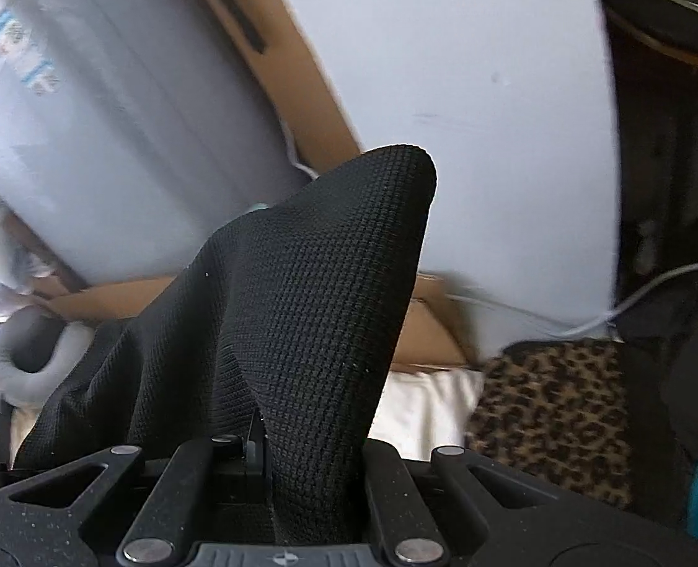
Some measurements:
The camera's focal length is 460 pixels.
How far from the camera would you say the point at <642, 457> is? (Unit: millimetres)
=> Roughly 407 millimetres from the viewpoint.
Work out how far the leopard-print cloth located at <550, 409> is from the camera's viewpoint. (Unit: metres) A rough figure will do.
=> The depth is 0.48 metres.
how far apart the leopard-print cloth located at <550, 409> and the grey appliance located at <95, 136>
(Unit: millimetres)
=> About 693 millimetres.
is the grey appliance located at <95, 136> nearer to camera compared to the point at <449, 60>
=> no
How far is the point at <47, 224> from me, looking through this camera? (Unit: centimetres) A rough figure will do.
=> The point at <47, 224> sits about 75 centimetres away.
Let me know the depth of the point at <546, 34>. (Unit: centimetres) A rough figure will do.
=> The point at <546, 34> sits about 29 centimetres away.
